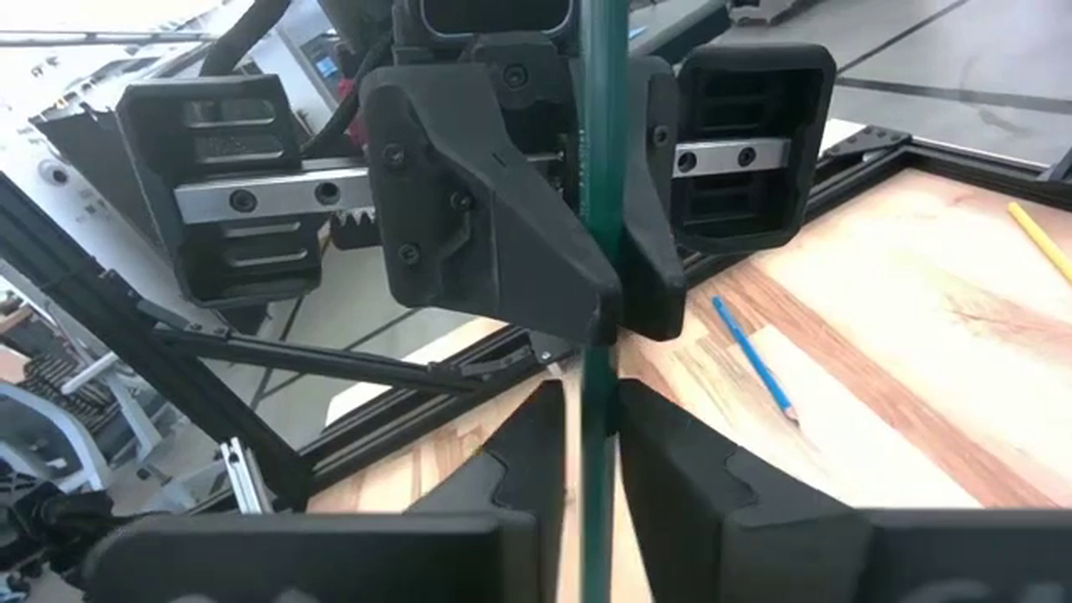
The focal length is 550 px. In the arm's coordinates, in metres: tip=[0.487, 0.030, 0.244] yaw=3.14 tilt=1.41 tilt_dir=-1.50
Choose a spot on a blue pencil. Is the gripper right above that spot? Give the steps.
Blue pencil: at (779, 396)
Where the gripper would land: (589, 397)
Offset right in the image ≈ 0.075 m
Offset up in the image ≈ 0.227 m
Image right, in the arm's axes = (cos(yaw), sin(yaw)) = (cos(3.14), sin(3.14)) = (-1.000, 0.002)
Image up, in the arm's axes = (-sin(yaw), cos(yaw)) = (-0.002, -1.000)
Move = offset right × image right + offset up × image up = 0.075 × (-1.000, 0.002) + 0.227 × (-0.002, -1.000) = (-0.075, -0.227) m
Target = tip + move = (0.487, 0.030) + (-0.075, -0.227) = (0.412, -0.197) m
Length of the move = √((-0.075)² + (-0.227)²) = 0.239 m
Lined up (within 0.02 m)? 0.239 ≥ 0.02, so no
